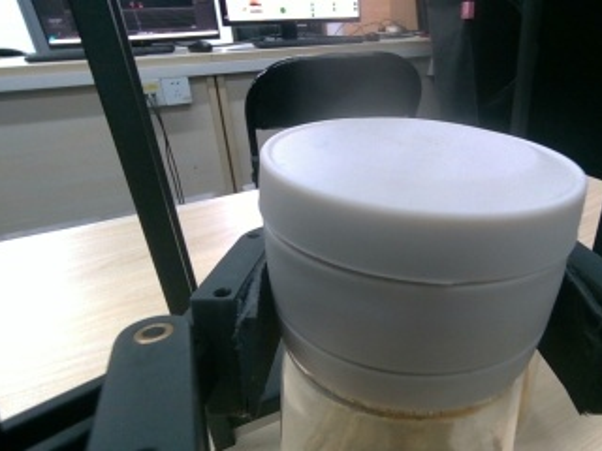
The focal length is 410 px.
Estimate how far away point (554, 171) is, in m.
0.070
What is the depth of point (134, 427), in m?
0.048
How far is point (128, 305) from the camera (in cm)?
36.2
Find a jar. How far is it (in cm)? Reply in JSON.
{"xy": [420, 280], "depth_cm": 5.6}
